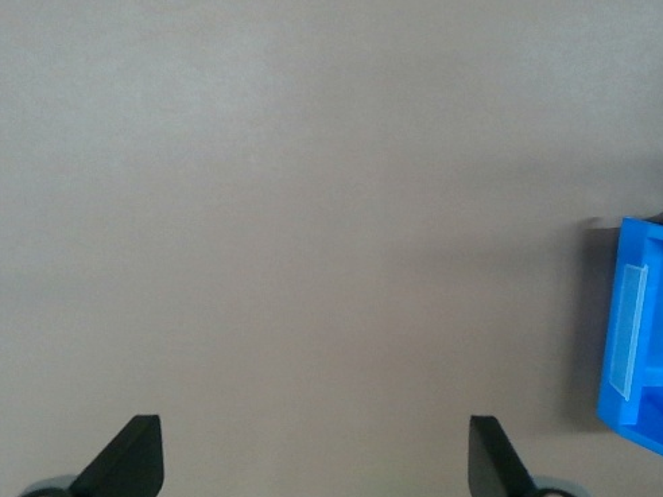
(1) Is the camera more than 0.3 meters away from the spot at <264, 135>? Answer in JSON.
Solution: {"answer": true}
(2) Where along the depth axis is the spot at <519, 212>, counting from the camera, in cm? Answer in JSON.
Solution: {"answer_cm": 58.2}
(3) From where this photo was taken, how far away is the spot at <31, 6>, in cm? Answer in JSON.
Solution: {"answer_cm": 56.0}
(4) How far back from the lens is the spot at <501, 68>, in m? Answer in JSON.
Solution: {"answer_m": 0.546}
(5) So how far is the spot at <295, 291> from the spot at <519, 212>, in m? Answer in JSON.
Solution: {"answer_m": 0.273}
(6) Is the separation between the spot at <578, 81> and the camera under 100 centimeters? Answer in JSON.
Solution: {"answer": true}
